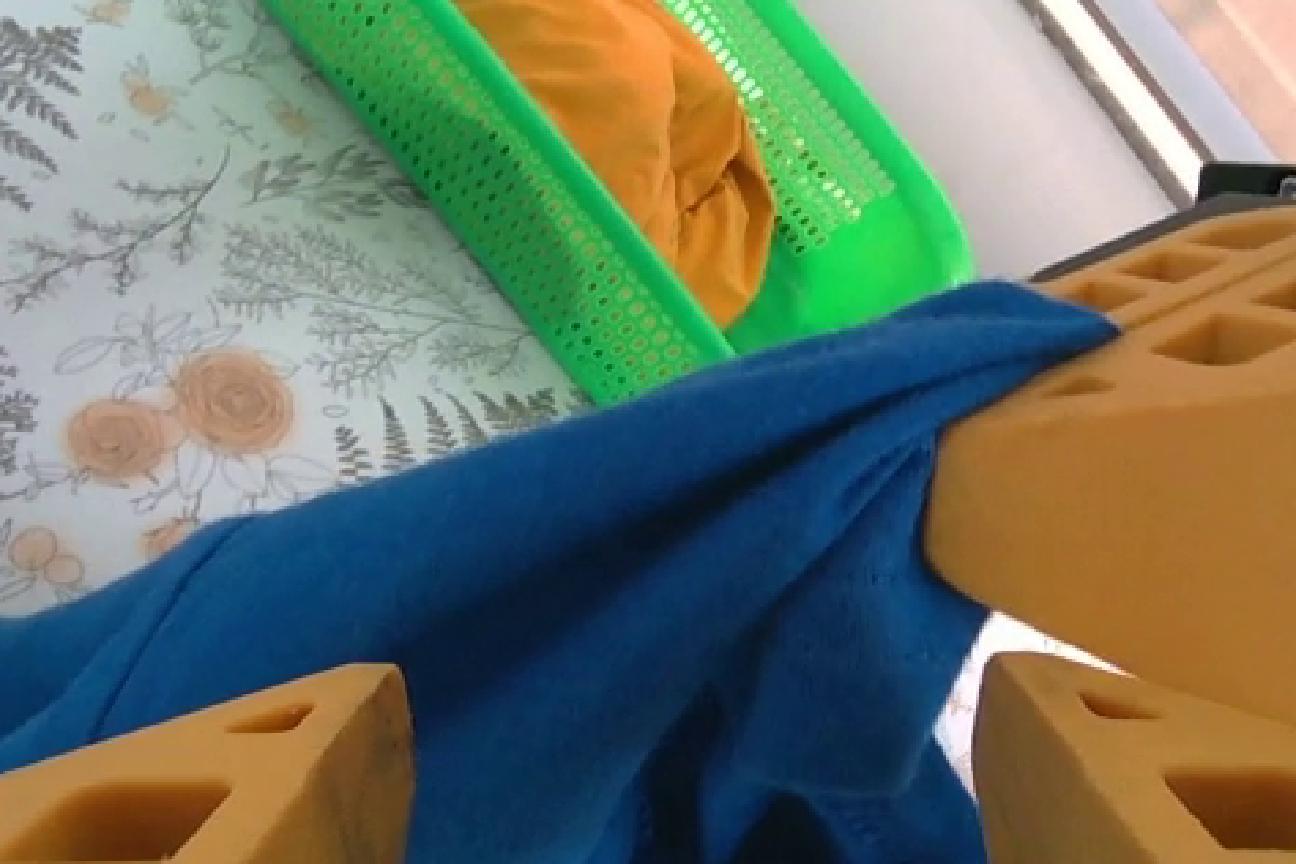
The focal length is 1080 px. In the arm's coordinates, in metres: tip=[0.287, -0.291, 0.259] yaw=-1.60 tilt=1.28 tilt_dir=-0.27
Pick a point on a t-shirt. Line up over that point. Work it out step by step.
T-shirt: pixel (627, 559)
Where the gripper would land: below the image
Error right in the image ≈ -0.003 m
Error up in the image ≈ 0.017 m
Image right, in the arm's axes = (cos(yaw), sin(yaw)) = (cos(-1.60), sin(-1.60)) = (-0.029, -1.000)
Image up, in the arm's axes = (-sin(yaw), cos(yaw)) = (1.000, -0.029)
Move = error right × image right + error up × image up = -0.003 × (-0.029, -1.000) + 0.017 × (1.000, -0.029) = (0.017, 0.003) m
Target = tip + move = (0.287, -0.291) + (0.017, 0.003) = (0.304, -0.288) m
Distance to move = √(0.017² + 0.003²) = 0.017 m
Lined up before the move (within 0.02 m)? 0.017 < 0.02, so yes
